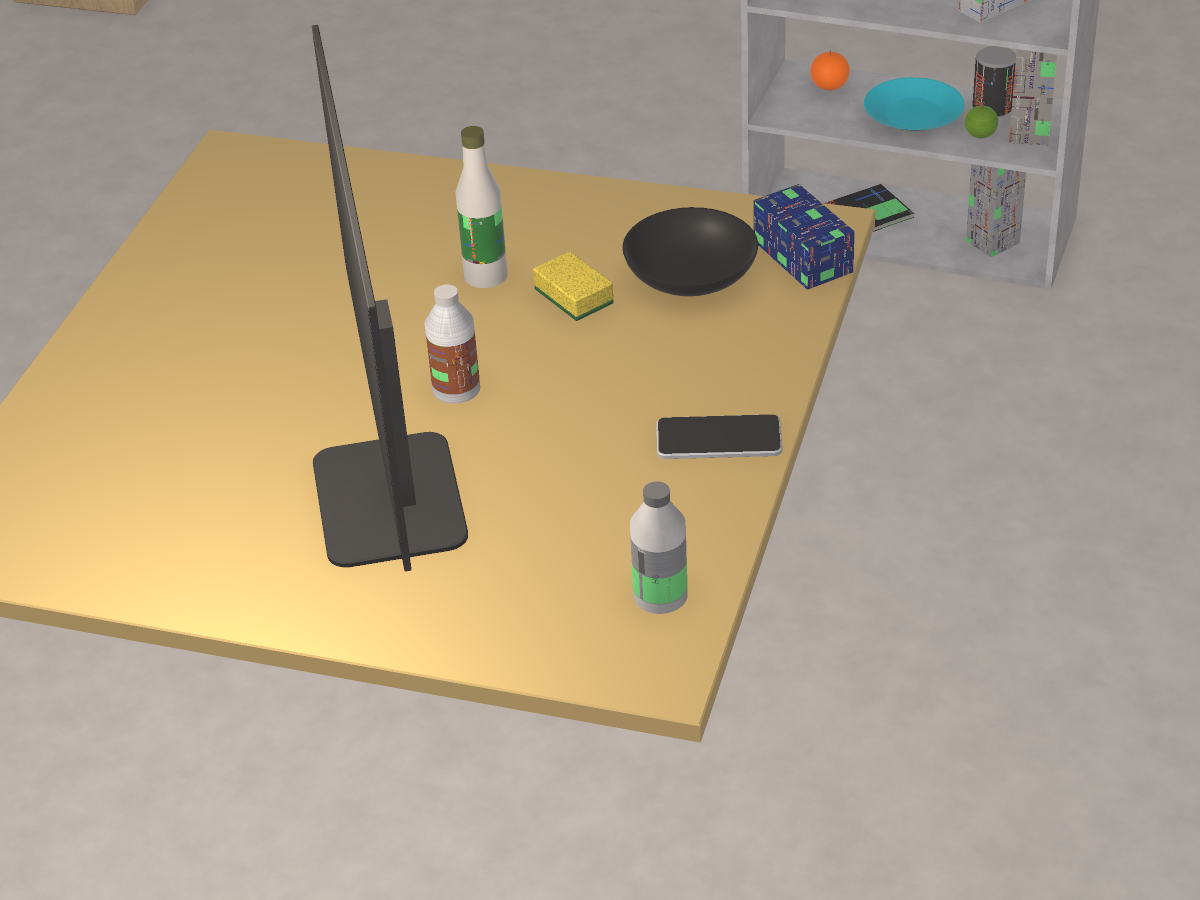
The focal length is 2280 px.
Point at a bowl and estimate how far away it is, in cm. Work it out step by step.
Pixel: (690, 250)
Edge pixels: (623, 252), (756, 252)
Span in pixels = 756 - 623 = 133 px
True span: about 18.1 cm
Depth = focal length * true span / span in pixels = 2280 * 18.1 / 133 = 310.3 cm
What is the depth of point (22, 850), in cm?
325.6
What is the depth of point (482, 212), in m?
3.044
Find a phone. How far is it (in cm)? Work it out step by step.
Pixel: (719, 436)
Edge pixels: (657, 438), (780, 434)
Span in pixels = sqrt((780 - 657)^2 + (438 - 434)^2) = 123 px
True span: about 15.4 cm
Depth = focal length * true span / span in pixels = 2280 * 15.4 / 123 = 285.5 cm
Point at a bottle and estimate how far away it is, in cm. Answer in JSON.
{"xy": [480, 215], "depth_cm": 304.6}
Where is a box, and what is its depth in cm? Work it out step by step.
Pixel: (803, 236)
Edge pixels: (761, 197), (846, 274)
Span in pixels = sqrt((846 - 761)^2 + (274 - 197)^2) = 115 px
True span: about 16.0 cm
Depth = focal length * true span / span in pixels = 2280 * 16.0 / 115 = 317.2 cm
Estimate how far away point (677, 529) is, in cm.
255.4
